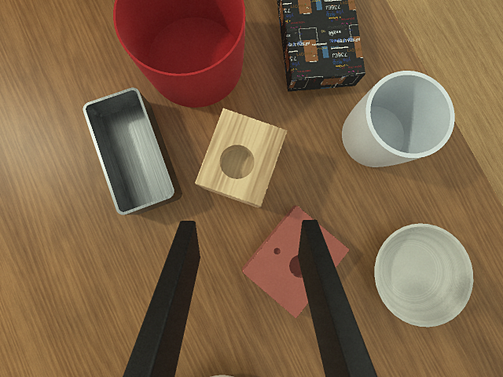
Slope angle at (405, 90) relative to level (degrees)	89
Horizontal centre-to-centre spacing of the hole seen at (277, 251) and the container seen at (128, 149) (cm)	17.7
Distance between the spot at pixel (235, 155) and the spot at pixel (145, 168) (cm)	10.5
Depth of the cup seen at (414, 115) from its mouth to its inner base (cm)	6.1
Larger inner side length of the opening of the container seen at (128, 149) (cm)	11.2
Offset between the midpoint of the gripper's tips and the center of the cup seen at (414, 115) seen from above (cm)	17.5
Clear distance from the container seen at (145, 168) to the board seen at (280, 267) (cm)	9.9
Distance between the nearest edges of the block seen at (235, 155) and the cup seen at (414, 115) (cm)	6.8
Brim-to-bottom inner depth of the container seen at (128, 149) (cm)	2.9
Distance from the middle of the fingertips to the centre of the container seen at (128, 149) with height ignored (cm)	13.7
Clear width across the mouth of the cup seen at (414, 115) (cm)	7.2
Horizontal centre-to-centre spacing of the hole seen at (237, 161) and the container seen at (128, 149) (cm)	10.8
